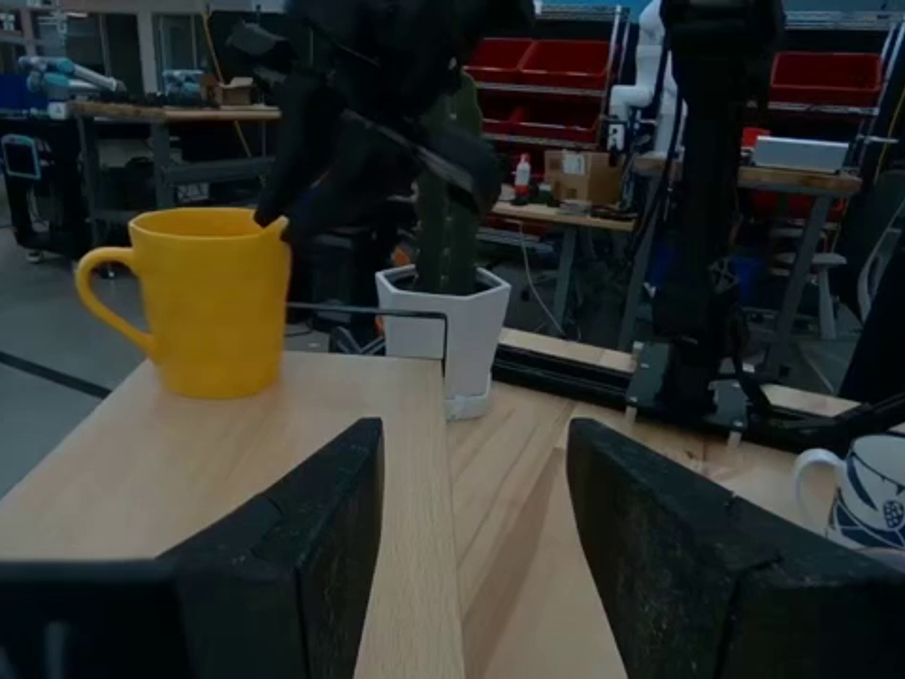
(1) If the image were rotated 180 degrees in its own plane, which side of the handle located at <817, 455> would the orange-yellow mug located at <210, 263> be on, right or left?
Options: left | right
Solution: right
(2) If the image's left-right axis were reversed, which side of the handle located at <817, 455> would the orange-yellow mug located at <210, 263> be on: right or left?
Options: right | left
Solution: right
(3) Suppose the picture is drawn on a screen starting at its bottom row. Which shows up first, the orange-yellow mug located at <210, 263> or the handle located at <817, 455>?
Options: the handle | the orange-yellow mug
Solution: the handle
